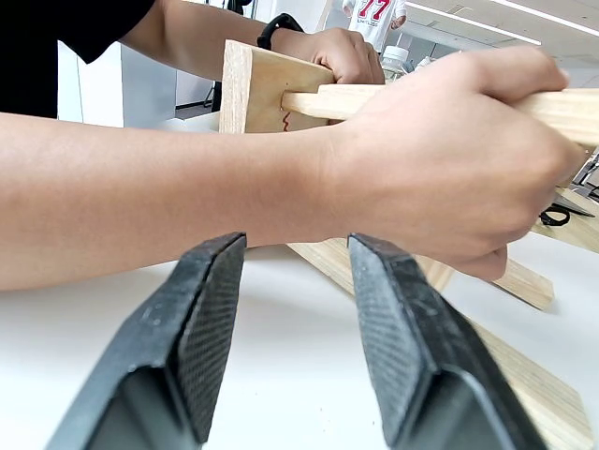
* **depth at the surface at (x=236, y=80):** 0.207 meters.
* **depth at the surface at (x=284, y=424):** 0.138 meters.
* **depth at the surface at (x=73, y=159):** 0.115 meters.
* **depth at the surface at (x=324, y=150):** 0.120 meters.
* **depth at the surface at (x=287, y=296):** 0.211 meters.
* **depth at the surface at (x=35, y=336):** 0.142 meters.
